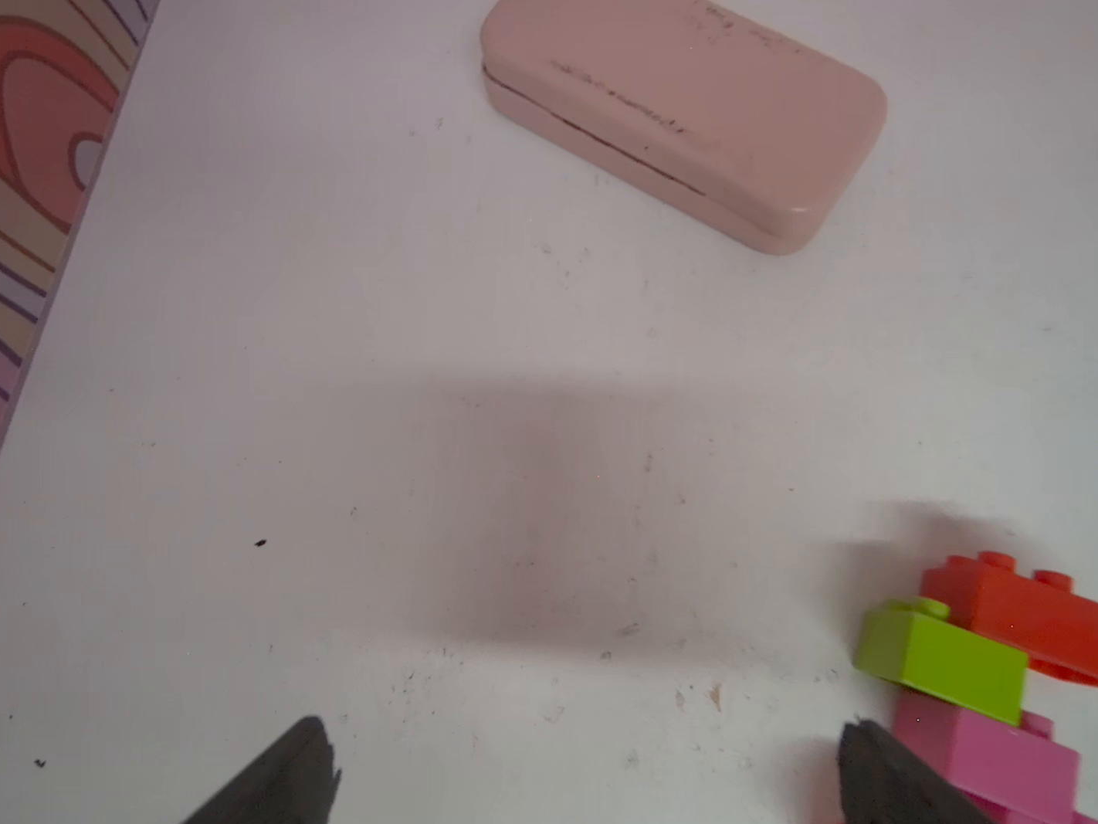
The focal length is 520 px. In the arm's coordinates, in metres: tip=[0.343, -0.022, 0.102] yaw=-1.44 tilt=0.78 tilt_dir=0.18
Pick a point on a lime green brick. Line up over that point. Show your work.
Lime green brick: pixel (917, 651)
Spot straight below the gripper: (589, 696)
Error right in the image ≈ 0.094 m
Error up in the image ≈ 0.015 m
Image right, in the arm's axes = (cos(yaw), sin(yaw)) = (cos(-1.44), sin(-1.44)) = (0.130, -0.991)
Image up, in the arm's axes = (-sin(yaw), cos(yaw)) = (0.991, 0.130)
Move = error right × image right + error up × image up = 0.094 × (0.130, -0.991) + 0.015 × (0.991, 0.130) = (0.027, -0.091) m
Target = tip + move = (0.343, -0.022) + (0.027, -0.091) = (0.370, -0.113) m
Length of the move = √(0.027² + (-0.091)²) = 0.095 m
Lined up before moving (within 0.02 m)? 0.095 ≥ 0.02, so no
